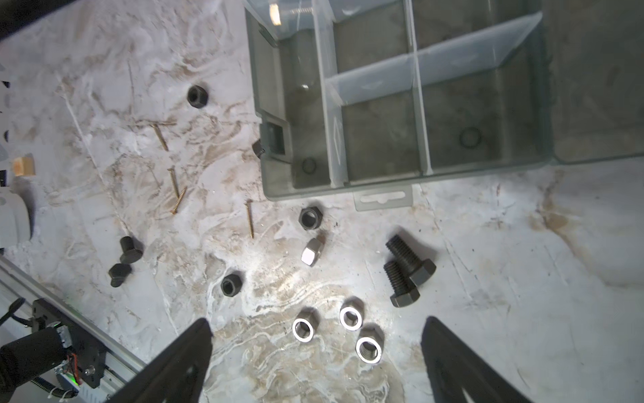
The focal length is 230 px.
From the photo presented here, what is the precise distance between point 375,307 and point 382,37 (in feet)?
0.764

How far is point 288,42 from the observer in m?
0.230

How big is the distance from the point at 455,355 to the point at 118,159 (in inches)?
17.14

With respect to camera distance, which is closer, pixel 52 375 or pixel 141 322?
pixel 141 322

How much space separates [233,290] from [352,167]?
0.184 m

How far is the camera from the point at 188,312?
29.8 centimetres

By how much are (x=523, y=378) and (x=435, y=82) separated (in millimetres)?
234

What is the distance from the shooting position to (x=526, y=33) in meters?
0.136

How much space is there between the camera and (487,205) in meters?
0.186

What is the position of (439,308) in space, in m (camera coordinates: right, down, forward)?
(0.103, 0.088, 0.202)

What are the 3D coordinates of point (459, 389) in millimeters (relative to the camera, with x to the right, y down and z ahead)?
(44, 56, 74)

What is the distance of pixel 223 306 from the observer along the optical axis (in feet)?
0.914

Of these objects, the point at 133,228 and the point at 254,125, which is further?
the point at 133,228

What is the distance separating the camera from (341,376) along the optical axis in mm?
234

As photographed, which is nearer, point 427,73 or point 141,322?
point 427,73

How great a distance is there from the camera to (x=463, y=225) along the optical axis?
7.56 inches

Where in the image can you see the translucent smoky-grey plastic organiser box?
(313, 191)

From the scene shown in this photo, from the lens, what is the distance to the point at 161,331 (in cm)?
31.8
